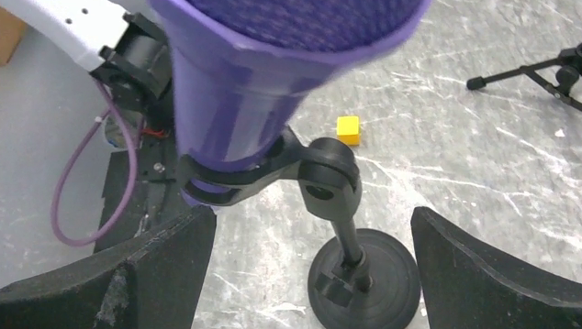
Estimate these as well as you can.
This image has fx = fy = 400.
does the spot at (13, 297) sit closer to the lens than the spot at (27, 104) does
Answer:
yes
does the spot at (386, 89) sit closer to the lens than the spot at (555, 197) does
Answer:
no
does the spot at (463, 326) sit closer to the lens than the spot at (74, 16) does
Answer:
yes
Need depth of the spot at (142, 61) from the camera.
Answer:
~43.2 cm
